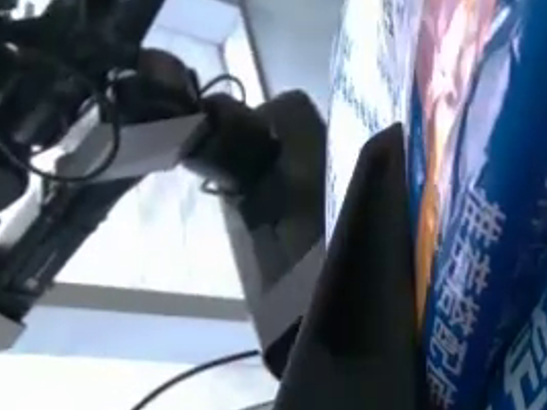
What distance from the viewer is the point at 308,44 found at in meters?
2.454

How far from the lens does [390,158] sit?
0.102m

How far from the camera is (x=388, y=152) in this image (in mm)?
102

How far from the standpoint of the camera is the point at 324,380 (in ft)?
0.255

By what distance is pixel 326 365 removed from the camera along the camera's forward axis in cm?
7.9

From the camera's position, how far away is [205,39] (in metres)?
3.108

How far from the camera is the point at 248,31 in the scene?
115.90 inches

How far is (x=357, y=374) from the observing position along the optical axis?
0.077 metres

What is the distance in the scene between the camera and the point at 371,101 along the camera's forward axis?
4.85 inches
